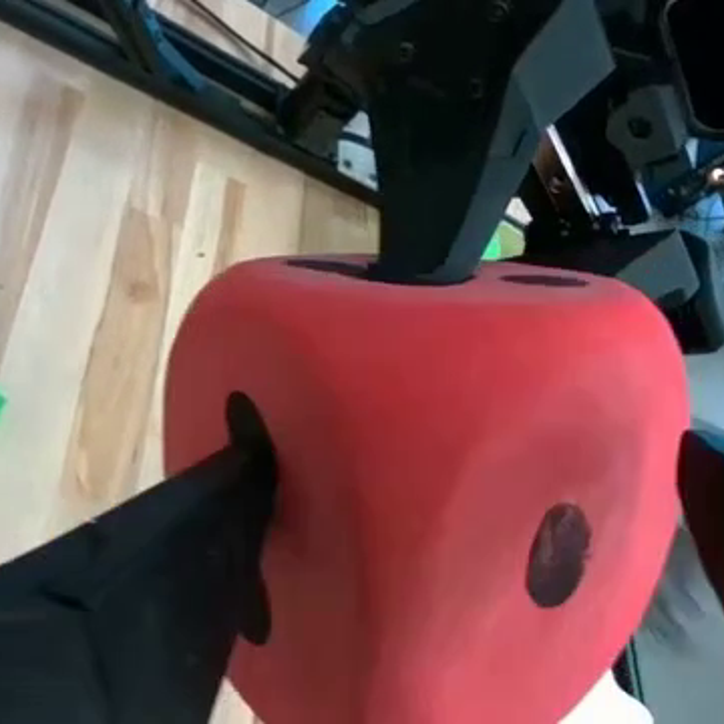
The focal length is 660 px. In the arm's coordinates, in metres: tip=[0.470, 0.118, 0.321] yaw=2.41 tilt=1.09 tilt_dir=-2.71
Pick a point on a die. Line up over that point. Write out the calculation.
Die: pixel (433, 463)
Going straight down, the gripper lands at: (492, 469)
Gap right in the image: about -0.021 m
Gap up in the image: about -0.009 m
Image right, in the arm's axes = (cos(yaw), sin(yaw)) = (cos(2.41), sin(2.41)) = (-0.744, 0.668)
Image up, in the arm's axes = (-sin(yaw), cos(yaw)) = (-0.668, -0.744)
Move = gap right * image right + gap up * image up = -0.021 * (-0.744, 0.668) + (-0.009) * (-0.668, -0.744) = (0.022, -0.007) m
New position = tip + move = (0.470, 0.118) + (0.022, -0.007) = (0.492, 0.111) m
Length of the move = sqrt(0.022^2 + (-0.007)^2) = 0.023 m
Lined up to begin with (within 0.02 m)? 0.023 >= 0.02, so no
